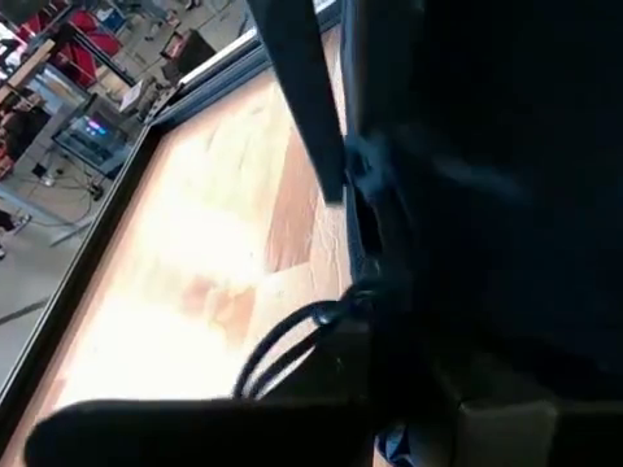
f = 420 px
From the lens, the surface at <570, 340> is about 109 mm away.
Of the surface at <435, 361> and the surface at <82, 160>, the camera is closer to the surface at <435, 361>.
From where the picture was taken, the surface at <117, 296> is about 432 mm away.
The surface at <82, 160> and the surface at <435, 361> are 4294 mm apart.
